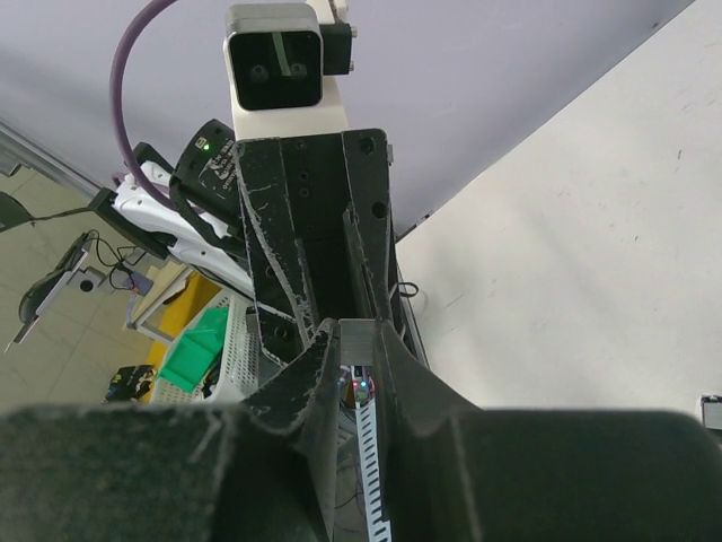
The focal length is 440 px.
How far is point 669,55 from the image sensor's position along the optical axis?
1.857 ft

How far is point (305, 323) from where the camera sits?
0.552 ft

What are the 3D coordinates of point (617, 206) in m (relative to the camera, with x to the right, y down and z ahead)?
(0.287, -0.077, 0.490)

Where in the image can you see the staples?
[367, 339]

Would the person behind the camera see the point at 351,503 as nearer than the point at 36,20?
Yes

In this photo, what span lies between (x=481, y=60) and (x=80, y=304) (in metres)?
2.782

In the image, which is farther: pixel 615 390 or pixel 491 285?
pixel 491 285

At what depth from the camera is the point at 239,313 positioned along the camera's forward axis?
86.5 centimetres

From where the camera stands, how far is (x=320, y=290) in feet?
0.704

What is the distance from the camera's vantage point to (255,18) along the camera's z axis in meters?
0.190

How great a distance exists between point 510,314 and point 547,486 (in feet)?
1.661

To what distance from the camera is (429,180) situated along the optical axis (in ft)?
2.633

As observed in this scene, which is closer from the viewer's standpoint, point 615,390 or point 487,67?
point 615,390

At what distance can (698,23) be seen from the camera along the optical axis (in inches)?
22.17

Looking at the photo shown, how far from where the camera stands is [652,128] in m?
0.516

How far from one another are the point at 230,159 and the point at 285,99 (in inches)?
3.35

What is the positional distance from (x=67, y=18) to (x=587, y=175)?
713mm

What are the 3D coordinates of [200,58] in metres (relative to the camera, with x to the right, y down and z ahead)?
(-0.239, -0.317, 0.639)
